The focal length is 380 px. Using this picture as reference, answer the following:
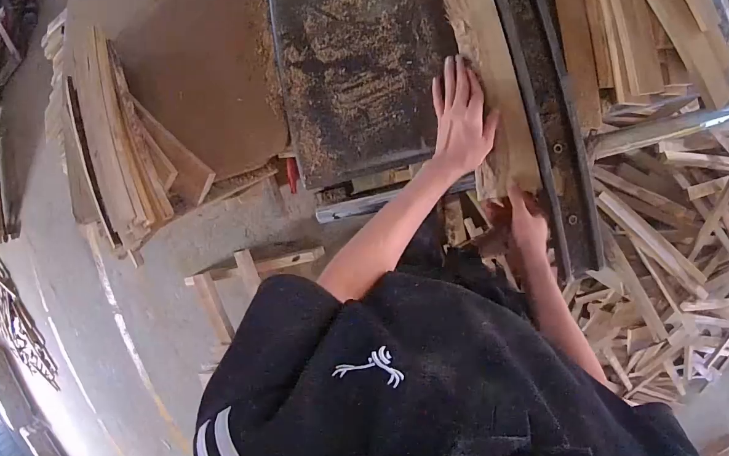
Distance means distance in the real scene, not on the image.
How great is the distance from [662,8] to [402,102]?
459 millimetres

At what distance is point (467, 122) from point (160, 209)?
0.605 m

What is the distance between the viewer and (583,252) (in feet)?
1.847

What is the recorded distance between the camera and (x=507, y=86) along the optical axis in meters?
0.519

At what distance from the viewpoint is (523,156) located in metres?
0.533

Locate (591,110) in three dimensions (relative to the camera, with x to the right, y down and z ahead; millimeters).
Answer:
(354, -180, 496)

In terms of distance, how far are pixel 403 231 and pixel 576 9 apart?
1.493ft

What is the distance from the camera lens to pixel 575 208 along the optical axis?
0.543 m

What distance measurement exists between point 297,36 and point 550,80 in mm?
443

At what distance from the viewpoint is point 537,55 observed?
496 millimetres

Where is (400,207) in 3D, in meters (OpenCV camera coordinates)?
(0.048, -0.028, 0.504)

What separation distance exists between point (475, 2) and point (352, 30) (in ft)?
0.702

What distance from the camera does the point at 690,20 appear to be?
1.135 feet

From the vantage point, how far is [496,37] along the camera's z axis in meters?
0.510

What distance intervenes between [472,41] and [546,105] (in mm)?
158

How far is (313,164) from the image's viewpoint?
0.647 m

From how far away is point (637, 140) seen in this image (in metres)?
0.550

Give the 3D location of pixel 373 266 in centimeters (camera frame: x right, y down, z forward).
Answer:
(1.0, 4.7, 45.9)
